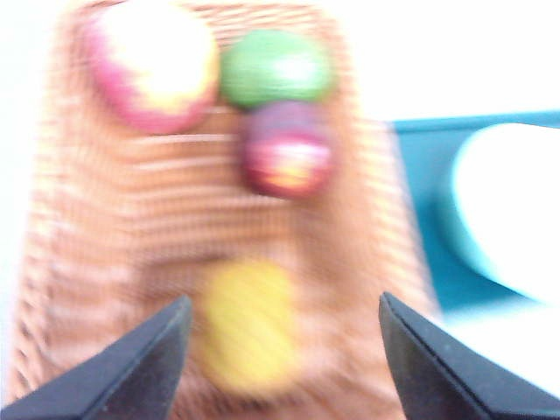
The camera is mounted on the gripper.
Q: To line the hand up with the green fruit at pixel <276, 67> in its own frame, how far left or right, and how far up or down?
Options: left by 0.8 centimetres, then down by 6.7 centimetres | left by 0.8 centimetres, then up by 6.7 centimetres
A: left by 0.8 centimetres, then up by 6.7 centimetres
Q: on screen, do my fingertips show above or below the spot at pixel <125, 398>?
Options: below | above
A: above
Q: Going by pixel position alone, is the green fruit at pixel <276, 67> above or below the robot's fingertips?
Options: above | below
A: above
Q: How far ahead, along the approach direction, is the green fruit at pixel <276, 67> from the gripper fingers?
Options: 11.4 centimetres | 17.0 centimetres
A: 17.0 centimetres
